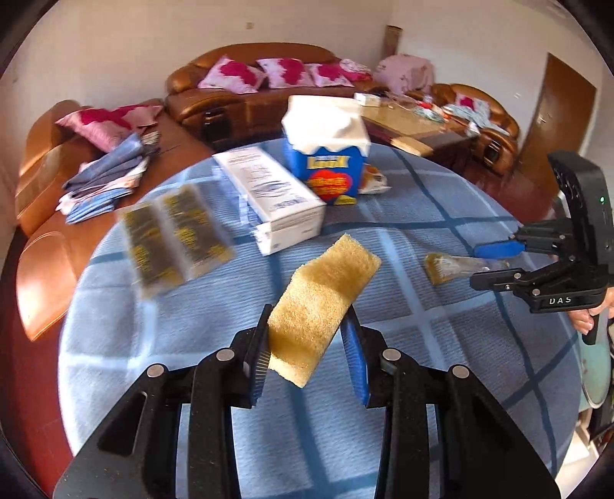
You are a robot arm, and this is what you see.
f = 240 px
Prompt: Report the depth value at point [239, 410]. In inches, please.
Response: Around 4.5 in.

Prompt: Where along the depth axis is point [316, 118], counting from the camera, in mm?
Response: Around 188 mm.

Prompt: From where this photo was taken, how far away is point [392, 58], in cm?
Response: Around 252.1 cm.

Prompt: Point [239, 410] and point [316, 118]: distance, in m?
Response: Around 0.232 m.

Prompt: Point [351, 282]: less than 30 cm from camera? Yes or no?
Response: Yes.

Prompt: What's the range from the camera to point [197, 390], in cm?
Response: Around 5.7 cm.

